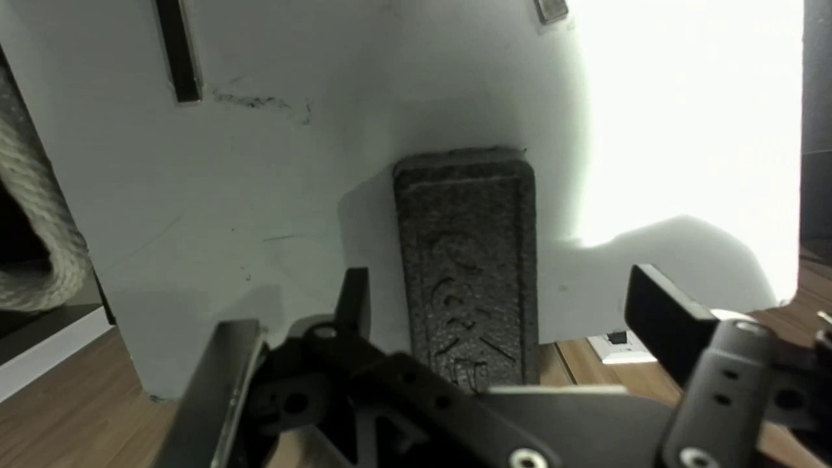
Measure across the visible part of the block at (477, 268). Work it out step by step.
True span ≈ 4.7 cm
Edges: (403, 276), (536, 263)
Span in the image = √((536 − 403)² + (276 − 263)²) = 134 px
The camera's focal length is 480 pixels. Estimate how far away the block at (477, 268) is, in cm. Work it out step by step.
Depth = focal length × true span / span in the image = 480 × 4.7 / 134 = 16.8 cm
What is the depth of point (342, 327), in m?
0.12
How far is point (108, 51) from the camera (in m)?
0.19
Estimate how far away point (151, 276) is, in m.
0.22
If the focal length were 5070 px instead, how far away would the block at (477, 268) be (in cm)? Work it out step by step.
Depth = focal length × true span / span in the image = 5070 × 4.7 / 134 = 177.8 cm
